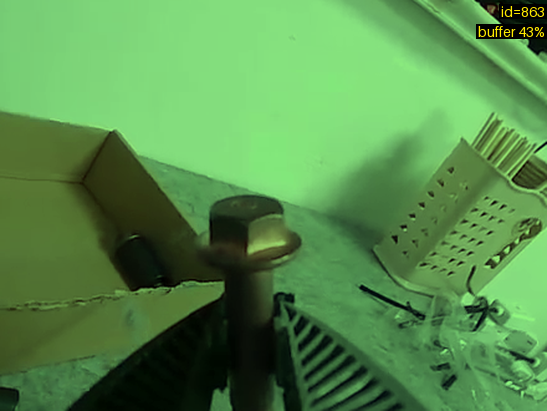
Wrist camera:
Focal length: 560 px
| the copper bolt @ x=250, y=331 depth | 128 mm. |
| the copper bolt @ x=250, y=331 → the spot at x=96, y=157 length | 307 mm. |
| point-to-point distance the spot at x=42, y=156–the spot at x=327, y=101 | 294 mm. |
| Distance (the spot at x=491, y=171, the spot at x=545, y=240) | 399 mm. |
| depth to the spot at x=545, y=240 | 877 mm. |
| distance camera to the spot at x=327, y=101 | 569 mm. |
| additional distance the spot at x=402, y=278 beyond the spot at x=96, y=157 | 207 mm. |
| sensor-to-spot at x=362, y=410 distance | 94 mm. |
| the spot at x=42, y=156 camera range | 374 mm. |
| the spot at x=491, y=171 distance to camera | 549 mm. |
